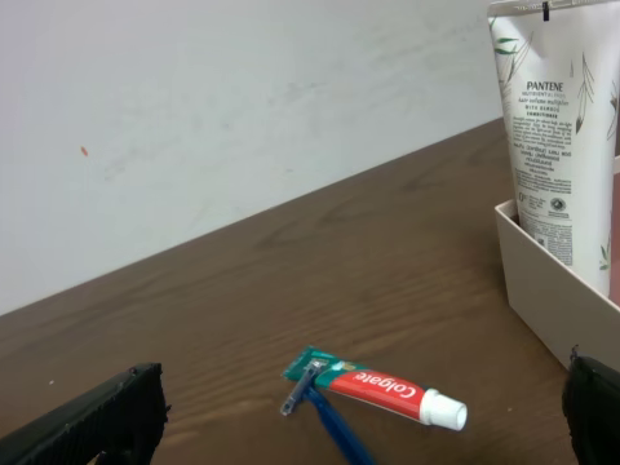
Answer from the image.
gripper advance to level with the Colgate toothpaste tube: 5.8 in.
the Colgate toothpaste tube left-right offset: Left: 0.3 in.
